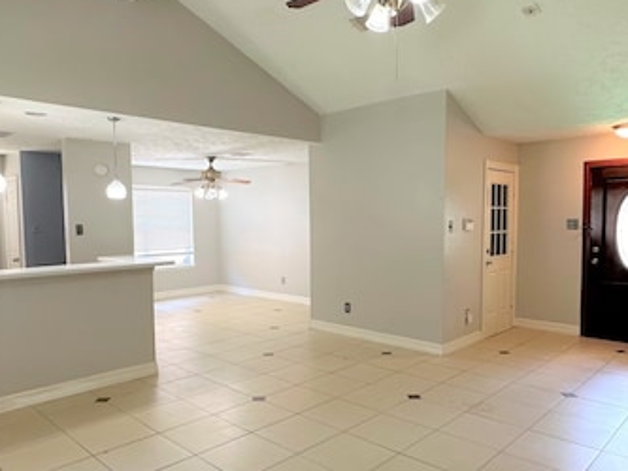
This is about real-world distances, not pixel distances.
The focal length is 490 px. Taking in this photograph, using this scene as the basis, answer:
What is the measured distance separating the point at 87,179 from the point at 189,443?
4198mm

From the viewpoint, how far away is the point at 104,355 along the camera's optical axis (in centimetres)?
431

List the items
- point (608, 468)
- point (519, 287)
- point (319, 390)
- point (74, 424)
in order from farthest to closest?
point (519, 287), point (319, 390), point (74, 424), point (608, 468)

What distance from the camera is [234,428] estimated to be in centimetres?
339

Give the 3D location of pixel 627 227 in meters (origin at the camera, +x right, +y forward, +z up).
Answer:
(3.68, 5.84, 0.09)

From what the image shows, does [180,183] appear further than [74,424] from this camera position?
Yes

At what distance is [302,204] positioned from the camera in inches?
336

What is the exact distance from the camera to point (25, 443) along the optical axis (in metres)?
3.15

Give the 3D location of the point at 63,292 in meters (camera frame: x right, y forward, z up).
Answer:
(-2.13, 4.05, -0.49)

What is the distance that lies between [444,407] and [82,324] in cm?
311

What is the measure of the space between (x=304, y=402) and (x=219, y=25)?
3713 millimetres

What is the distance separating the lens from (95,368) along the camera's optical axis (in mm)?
4244

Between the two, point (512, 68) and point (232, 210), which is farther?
point (232, 210)

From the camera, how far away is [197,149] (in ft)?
22.1

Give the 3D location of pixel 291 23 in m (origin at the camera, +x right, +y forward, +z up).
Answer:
(-0.22, 4.63, 1.98)

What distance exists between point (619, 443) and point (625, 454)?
16 centimetres

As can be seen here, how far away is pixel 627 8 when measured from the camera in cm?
360

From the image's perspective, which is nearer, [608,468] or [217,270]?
[608,468]

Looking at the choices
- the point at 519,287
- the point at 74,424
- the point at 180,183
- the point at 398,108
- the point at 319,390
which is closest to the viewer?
the point at 74,424

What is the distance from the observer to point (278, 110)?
5704 millimetres

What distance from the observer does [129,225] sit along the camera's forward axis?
259 inches

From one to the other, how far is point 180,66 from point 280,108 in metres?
1.35

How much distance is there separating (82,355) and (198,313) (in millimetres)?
3469
